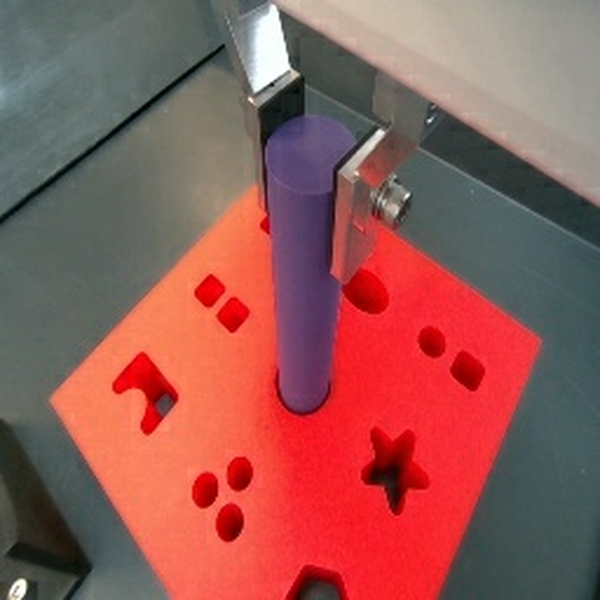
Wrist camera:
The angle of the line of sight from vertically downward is 35 deg.
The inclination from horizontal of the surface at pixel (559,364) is 0 deg.
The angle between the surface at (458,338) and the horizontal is 0 deg.
